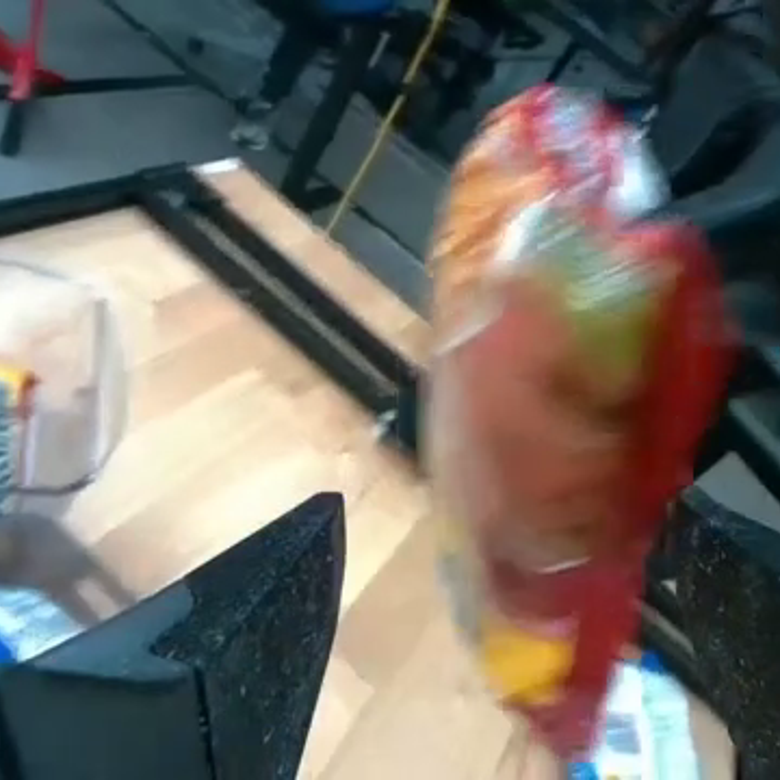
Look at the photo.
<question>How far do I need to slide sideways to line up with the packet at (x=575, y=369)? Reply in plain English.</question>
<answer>It's 1.1 cm right.</answer>
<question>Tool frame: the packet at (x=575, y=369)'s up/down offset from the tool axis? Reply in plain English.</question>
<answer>I'd say 2.2 cm up.</answer>
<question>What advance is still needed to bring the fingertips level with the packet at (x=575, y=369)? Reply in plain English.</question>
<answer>Roughly 0.7 cm.</answer>
